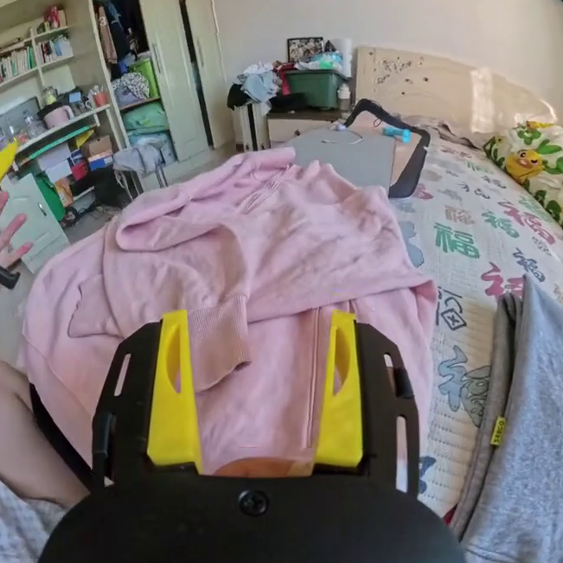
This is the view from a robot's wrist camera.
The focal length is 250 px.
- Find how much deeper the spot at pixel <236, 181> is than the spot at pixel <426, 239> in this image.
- 5 inches
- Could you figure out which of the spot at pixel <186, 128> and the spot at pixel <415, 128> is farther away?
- the spot at pixel <186, 128>
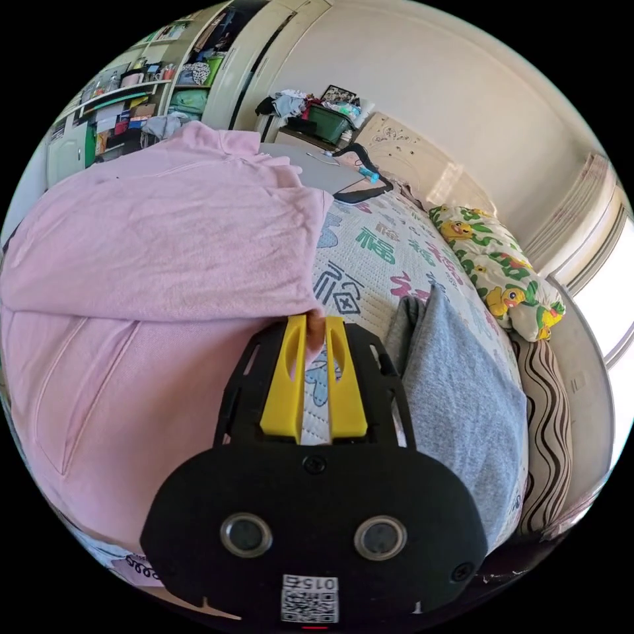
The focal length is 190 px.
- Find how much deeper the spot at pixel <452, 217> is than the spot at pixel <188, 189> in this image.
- 28 inches
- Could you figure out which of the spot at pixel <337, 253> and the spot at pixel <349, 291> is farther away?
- the spot at pixel <337, 253>
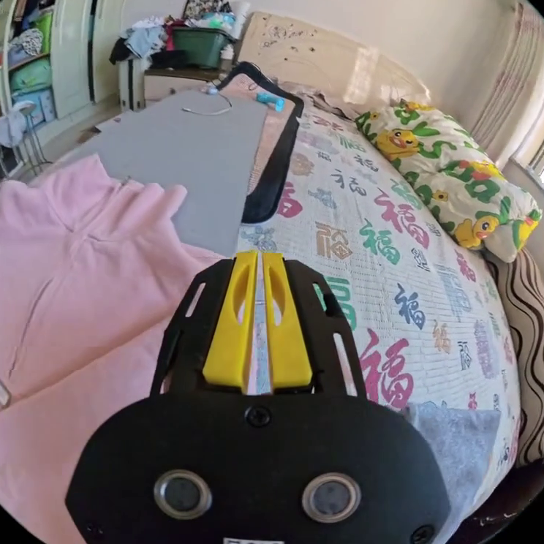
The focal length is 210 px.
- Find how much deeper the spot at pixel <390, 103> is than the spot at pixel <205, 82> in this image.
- 10 inches
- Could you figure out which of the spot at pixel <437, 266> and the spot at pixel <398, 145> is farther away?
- the spot at pixel <398, 145>
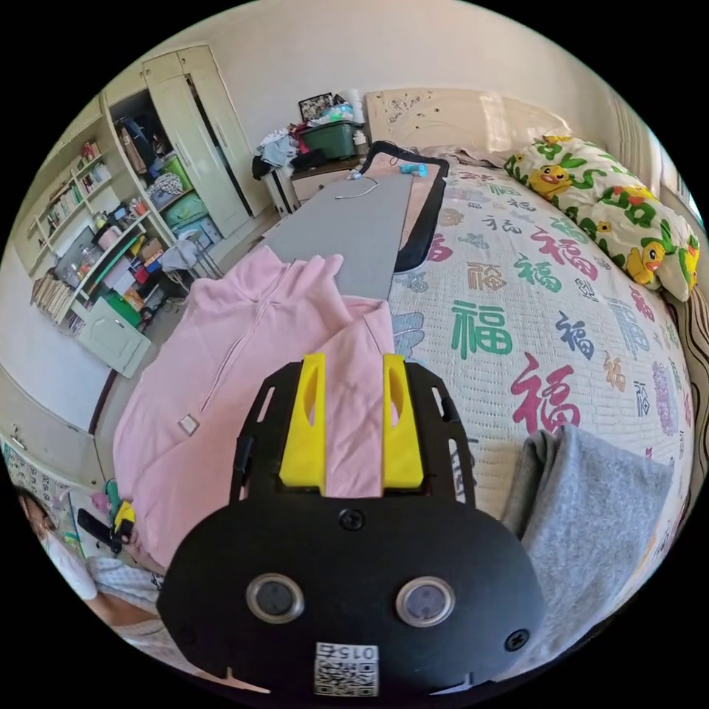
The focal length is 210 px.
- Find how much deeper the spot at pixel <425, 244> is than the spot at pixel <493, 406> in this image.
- 7 inches
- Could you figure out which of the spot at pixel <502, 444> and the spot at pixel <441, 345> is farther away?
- the spot at pixel <441, 345>
